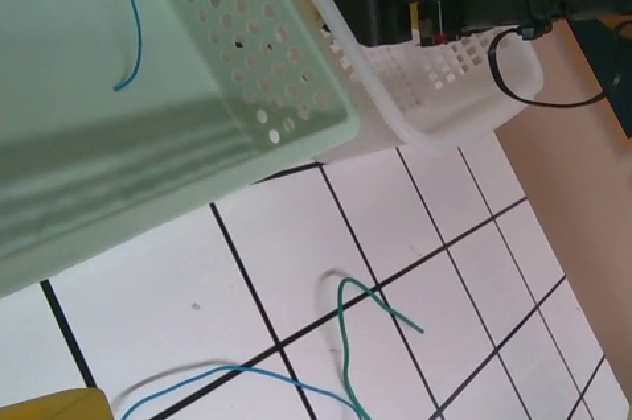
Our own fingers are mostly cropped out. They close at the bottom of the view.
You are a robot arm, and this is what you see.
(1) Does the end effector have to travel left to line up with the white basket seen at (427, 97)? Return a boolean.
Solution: False
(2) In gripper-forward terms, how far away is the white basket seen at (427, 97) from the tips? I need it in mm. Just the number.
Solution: 439
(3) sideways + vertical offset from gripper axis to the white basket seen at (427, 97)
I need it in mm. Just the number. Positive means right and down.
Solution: 59, 42
